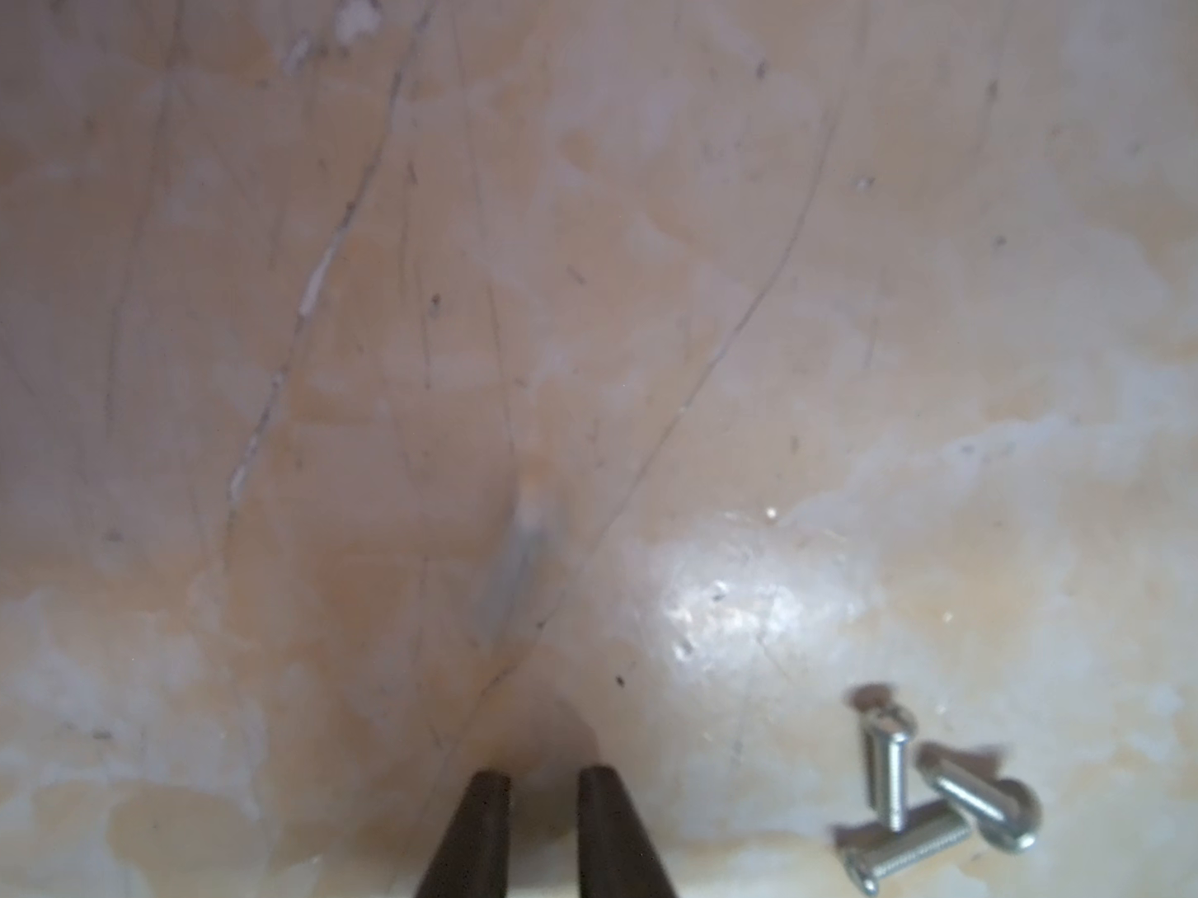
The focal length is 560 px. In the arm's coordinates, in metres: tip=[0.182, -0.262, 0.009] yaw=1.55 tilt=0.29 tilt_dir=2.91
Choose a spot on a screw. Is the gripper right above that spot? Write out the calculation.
Screw: pixel (937, 829)
Going straight down, the gripper lands at: (535, 792)
Offset right in the picture ≈ 0.073 m
Offset up in the picture ≈ -0.007 m
Picture right, in the arm's axes = (cos(yaw), sin(yaw)) = (cos(1.55), sin(1.55)) = (0.021, 1.000)
Picture up, in the arm's axes = (-sin(yaw), cos(yaw)) = (-1.000, 0.021)
Move = offset right × picture right + offset up × picture up = 0.073 × (0.021, 1.000) + (-0.007) × (-1.000, 0.021) = (0.009, 0.073) m
Goal = tip + move = (0.182, -0.262) + (0.009, 0.073) = (0.191, -0.189) m
Length of the move = √(0.009² + 0.073²) = 0.074 m
Lined up (within 0.02 m)? 0.074 ≥ 0.02, so no
